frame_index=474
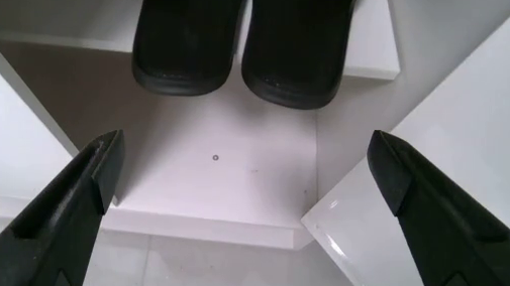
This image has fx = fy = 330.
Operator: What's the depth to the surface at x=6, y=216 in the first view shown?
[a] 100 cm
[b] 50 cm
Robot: b
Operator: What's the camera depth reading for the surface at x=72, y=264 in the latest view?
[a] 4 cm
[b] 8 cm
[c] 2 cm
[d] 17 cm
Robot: b
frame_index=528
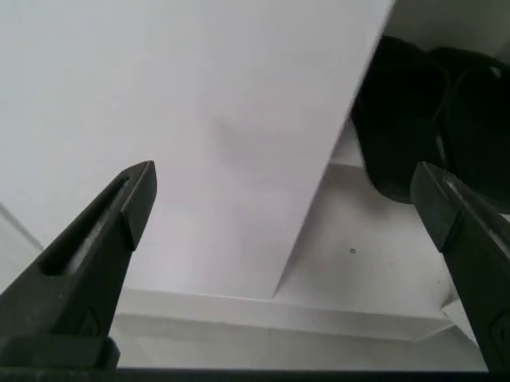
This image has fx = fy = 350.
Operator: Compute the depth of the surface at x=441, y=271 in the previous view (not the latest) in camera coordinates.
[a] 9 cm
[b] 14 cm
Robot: a
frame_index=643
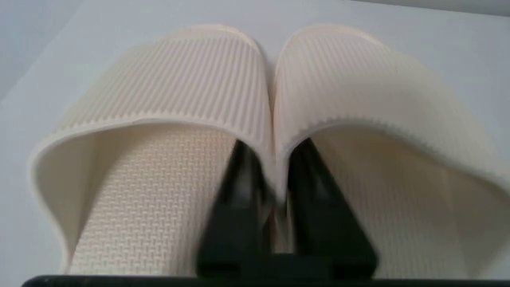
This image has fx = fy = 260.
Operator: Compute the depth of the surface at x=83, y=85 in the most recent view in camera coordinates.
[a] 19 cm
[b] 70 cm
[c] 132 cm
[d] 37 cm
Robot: a
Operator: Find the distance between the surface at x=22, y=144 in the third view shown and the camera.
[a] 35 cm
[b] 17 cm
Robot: b
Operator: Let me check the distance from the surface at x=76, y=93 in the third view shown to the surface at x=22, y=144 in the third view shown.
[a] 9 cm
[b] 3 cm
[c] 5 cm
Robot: c
